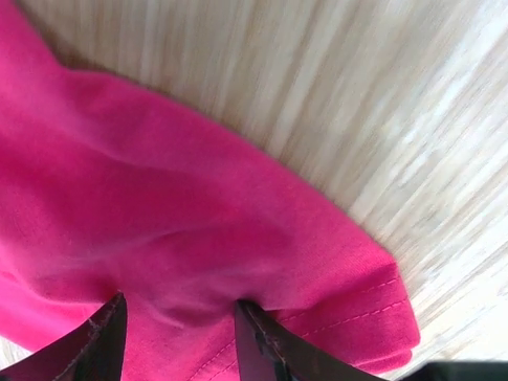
> fingertips—the red cloth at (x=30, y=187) distance?
A: 4 cm
B: 6 cm
B
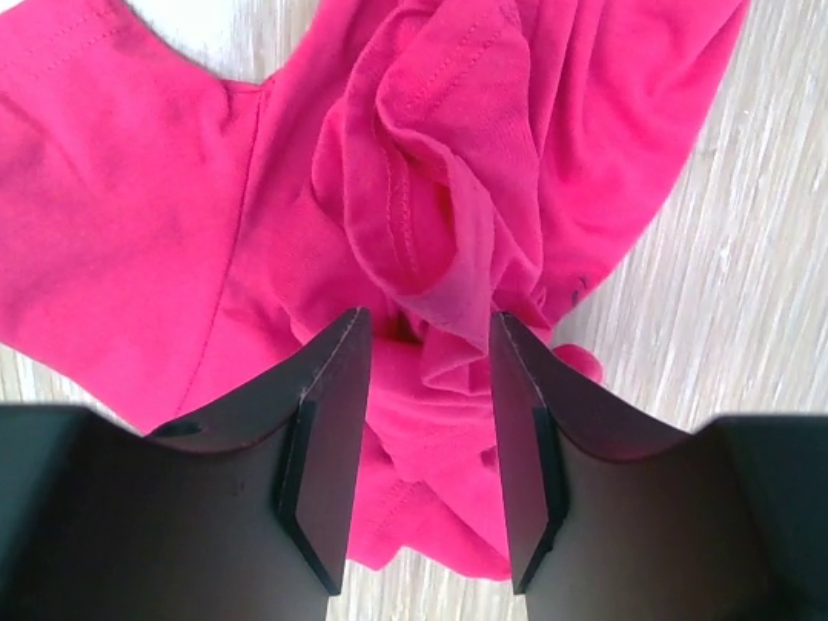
> fingertips—the red cloth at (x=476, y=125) distance?
A: 2 cm
B: 4 cm
C: 9 cm
D: 19 cm
C
